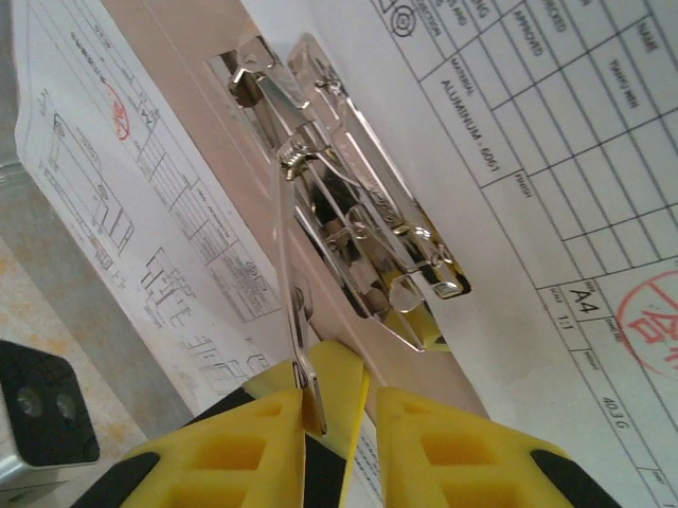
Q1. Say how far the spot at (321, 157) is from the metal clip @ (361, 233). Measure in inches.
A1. Roughly 1 inch in a straight line.

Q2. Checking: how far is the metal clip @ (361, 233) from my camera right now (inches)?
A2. Somewhere near 4 inches.

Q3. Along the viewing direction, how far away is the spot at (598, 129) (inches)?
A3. Around 3 inches.

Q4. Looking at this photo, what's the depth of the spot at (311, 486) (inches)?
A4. About 4 inches from the camera.

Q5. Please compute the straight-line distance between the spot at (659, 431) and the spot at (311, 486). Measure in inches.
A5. Straight line: 3 inches.

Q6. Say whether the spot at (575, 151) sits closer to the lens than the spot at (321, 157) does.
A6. Yes.

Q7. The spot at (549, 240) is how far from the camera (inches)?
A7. Its depth is about 3 inches.

